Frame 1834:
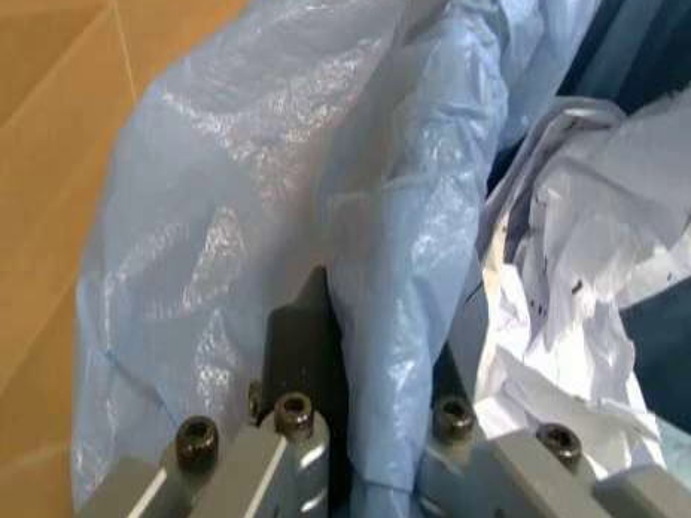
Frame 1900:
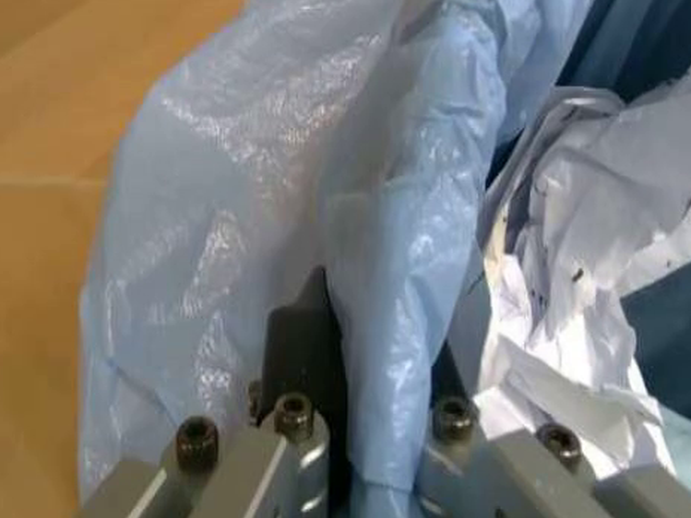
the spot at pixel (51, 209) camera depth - 0.429 m.
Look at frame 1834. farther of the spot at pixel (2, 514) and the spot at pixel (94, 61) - The spot at pixel (94, 61).
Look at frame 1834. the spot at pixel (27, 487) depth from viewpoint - 0.344 m.
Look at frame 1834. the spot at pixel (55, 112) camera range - 0.493 m.
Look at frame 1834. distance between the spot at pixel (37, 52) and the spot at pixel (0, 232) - 0.184 m.
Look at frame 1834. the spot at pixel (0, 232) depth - 0.424 m.
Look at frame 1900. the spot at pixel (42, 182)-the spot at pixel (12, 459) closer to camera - The spot at pixel (12, 459).
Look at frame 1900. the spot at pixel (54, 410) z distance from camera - 0.359 m.
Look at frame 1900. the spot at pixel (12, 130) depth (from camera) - 0.455 m.
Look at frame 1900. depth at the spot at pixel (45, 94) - 0.481 m.
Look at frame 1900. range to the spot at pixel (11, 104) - 0.467 m.
